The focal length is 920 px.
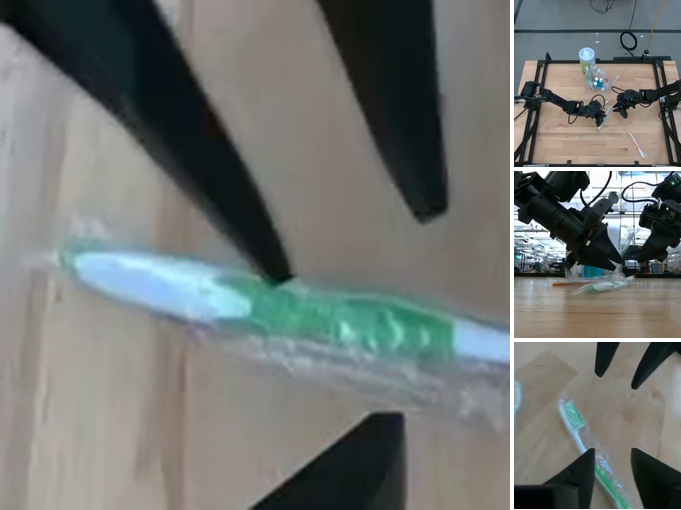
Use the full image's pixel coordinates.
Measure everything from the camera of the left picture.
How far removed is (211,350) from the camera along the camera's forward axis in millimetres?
219

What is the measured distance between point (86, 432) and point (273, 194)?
2.87 inches

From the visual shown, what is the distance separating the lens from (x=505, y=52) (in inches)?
8.30

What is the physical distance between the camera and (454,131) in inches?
8.18

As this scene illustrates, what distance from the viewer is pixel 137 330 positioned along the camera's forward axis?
0.777 ft

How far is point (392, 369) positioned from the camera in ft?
0.610

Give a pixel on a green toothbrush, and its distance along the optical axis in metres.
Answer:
[428, 332], 0.183 metres

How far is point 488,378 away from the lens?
0.568ft

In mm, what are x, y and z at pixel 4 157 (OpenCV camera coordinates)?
(-75, -30, 306)

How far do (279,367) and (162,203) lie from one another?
0.223ft

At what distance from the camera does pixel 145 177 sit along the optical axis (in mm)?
262

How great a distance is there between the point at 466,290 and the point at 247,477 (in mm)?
61

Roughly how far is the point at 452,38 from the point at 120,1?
0.350 ft

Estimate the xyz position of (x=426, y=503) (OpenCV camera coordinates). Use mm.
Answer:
(33, 47, 170)

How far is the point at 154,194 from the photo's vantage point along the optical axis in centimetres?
25.7
